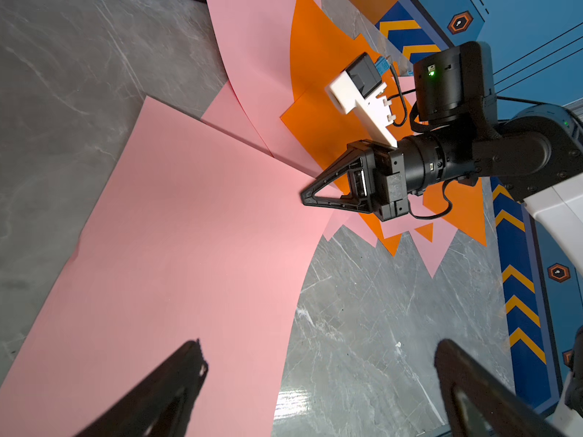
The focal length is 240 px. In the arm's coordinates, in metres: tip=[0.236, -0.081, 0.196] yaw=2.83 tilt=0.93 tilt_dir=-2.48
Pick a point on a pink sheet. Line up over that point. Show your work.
Pink sheet: pixel (188, 263)
Spot straight below the gripper: (207, 312)
Error right in the picture ~ -0.021 m
Error up in the picture ~ 0.044 m
Picture right, in the arm's axes = (cos(yaw), sin(yaw)) = (cos(2.83), sin(2.83)) = (-0.952, 0.307)
Picture up, in the arm's axes = (-sin(yaw), cos(yaw)) = (-0.307, -0.952)
Move = error right * picture right + error up * picture up = -0.021 * (-0.952, 0.307) + 0.044 * (-0.307, -0.952) = (0.006, -0.048) m
Goal = tip + move = (0.236, -0.081) + (0.006, -0.048) = (0.242, -0.129) m
Length of the move = sqrt(0.006**2 + (-0.048)**2) = 0.048 m
Lined up already (within 0.02 m)? 0.048 >= 0.02, so no
